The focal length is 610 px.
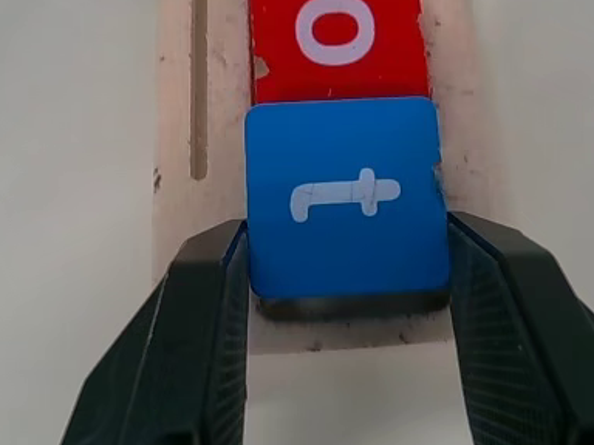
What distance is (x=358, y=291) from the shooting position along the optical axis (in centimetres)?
9.0

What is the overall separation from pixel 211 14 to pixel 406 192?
0.057m

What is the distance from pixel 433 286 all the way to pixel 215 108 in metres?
0.054

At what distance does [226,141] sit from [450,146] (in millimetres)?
41

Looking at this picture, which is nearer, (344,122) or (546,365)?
(546,365)

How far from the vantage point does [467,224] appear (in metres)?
0.088

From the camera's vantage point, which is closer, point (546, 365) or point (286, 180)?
point (546, 365)

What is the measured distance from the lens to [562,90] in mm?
112

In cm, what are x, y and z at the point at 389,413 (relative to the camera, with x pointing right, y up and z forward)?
(1.5, -3.1, 10.1)

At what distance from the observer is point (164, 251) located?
0.112 metres

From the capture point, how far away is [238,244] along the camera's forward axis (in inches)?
3.52

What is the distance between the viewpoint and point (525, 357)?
6.5cm

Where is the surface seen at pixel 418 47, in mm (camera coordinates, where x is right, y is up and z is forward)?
(21, 31, 105)

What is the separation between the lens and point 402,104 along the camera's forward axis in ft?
0.311

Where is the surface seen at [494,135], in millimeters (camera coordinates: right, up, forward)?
(36, 16, 111)

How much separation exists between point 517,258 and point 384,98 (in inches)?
1.38

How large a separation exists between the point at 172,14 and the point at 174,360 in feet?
0.267

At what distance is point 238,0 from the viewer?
118mm

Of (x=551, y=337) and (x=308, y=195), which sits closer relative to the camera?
(x=551, y=337)

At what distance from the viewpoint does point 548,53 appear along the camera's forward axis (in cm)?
11.4

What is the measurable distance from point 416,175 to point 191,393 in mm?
49
